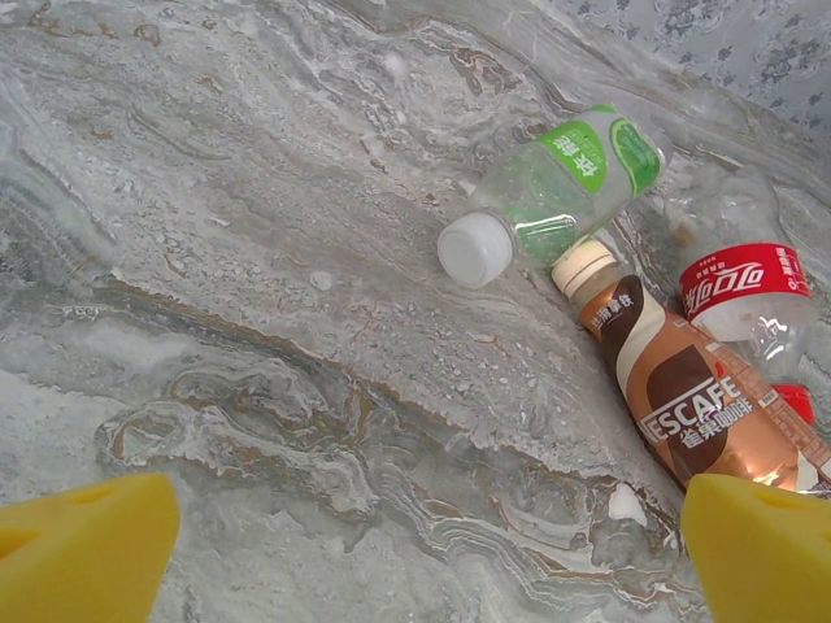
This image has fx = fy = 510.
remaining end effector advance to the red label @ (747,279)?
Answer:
Roughly 18.2 centimeters.
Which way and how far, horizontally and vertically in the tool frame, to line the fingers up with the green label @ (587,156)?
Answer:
8.0 centimeters right, 3.2 centimeters up.
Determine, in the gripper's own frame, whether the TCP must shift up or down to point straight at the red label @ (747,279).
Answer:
Down.
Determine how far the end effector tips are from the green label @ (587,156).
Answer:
Roughly 21.5 centimeters.
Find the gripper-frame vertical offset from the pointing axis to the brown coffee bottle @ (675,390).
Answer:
5.8 centimeters down.
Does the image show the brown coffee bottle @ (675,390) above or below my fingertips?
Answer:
Above.
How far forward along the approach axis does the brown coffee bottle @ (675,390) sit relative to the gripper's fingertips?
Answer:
Roughly 12.2 centimeters.
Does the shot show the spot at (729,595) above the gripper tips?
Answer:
No.
